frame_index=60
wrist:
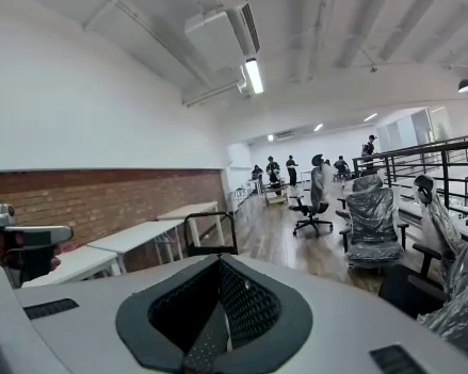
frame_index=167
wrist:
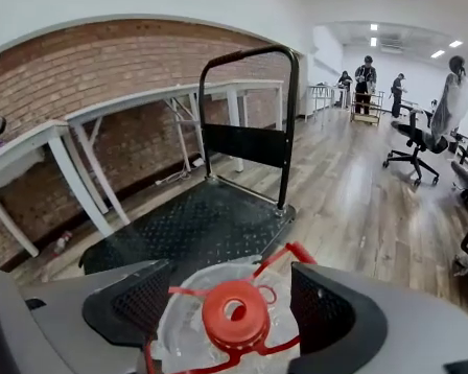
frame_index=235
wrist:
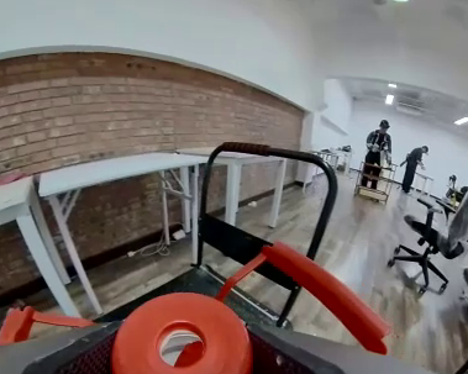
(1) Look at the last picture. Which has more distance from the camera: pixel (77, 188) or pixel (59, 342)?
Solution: Pixel (77, 188).
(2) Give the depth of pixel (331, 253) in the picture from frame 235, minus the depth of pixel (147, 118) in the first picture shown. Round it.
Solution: -33 centimeters.
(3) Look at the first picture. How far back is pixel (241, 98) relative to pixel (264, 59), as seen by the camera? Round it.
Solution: 141 centimeters.
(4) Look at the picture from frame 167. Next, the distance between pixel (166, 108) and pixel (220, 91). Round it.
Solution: 53 centimeters.
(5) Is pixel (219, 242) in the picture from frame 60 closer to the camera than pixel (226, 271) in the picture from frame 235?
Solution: No.
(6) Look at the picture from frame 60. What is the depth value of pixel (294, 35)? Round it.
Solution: 217 centimeters.
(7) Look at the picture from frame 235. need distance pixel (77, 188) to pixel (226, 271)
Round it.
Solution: 105 centimeters.
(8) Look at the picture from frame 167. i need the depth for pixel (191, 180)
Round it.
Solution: 137 centimeters.
